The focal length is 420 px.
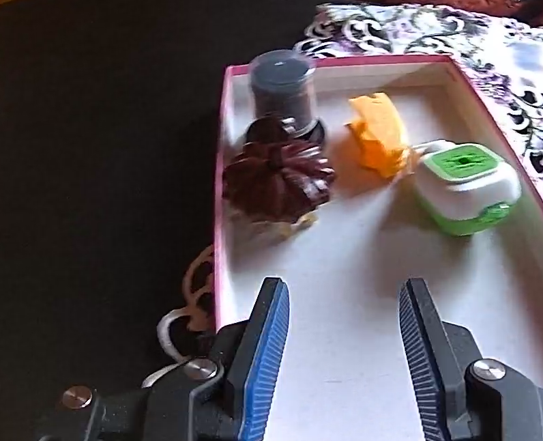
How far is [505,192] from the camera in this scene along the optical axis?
7.95 inches

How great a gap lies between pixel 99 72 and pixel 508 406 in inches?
17.15

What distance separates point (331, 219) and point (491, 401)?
0.193 m

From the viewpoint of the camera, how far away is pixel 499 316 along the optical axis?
206 mm

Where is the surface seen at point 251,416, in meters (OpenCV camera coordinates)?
(-0.005, 0.038, 0.076)

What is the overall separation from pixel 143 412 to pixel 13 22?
0.671 metres

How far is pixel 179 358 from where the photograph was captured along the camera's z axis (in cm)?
21.0

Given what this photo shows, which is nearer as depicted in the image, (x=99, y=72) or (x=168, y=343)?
(x=168, y=343)

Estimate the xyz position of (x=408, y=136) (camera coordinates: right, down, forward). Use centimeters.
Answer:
(10.2, -6.2, 29.6)

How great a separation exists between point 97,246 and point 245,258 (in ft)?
0.335

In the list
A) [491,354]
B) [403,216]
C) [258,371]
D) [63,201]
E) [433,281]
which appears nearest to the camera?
[258,371]

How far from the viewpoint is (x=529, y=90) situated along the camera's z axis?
0.334m

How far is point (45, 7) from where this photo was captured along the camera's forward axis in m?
0.531

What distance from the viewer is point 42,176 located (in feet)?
1.006

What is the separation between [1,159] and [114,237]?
16.7 cm

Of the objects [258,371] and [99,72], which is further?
[99,72]

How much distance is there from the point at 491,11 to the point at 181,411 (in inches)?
27.10

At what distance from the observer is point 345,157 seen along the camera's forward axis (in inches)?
11.31

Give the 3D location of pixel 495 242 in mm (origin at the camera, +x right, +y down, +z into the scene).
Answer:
(137, 16, 234)

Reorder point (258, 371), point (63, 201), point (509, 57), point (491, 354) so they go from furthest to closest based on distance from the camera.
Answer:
point (509, 57) → point (63, 201) → point (491, 354) → point (258, 371)

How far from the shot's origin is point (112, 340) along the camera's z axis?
8.76 inches

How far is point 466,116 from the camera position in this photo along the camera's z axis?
298 mm

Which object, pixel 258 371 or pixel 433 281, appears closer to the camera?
pixel 258 371
